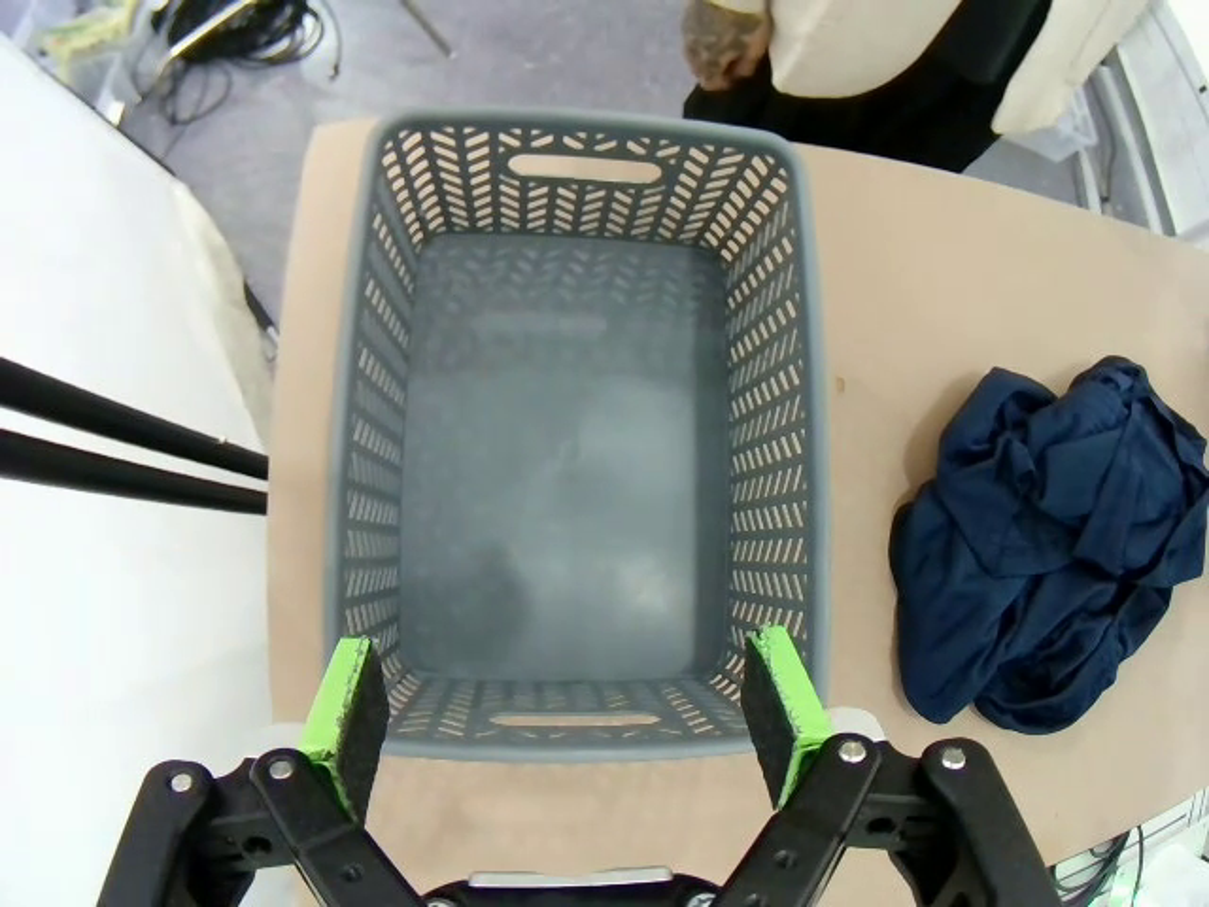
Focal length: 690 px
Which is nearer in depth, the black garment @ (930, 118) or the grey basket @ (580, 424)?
the grey basket
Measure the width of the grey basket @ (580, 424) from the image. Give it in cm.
22.4 centimetres
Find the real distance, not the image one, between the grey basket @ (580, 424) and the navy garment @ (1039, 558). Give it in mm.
328 millimetres
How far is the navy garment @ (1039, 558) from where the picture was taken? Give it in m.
0.405 metres
